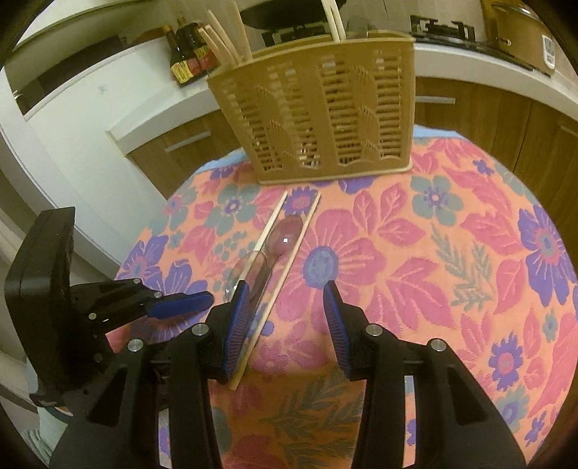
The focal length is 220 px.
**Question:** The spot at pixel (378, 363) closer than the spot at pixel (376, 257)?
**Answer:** yes

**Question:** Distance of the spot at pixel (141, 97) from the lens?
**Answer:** 47.9 centimeters

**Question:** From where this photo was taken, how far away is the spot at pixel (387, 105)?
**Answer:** 15.5 centimeters

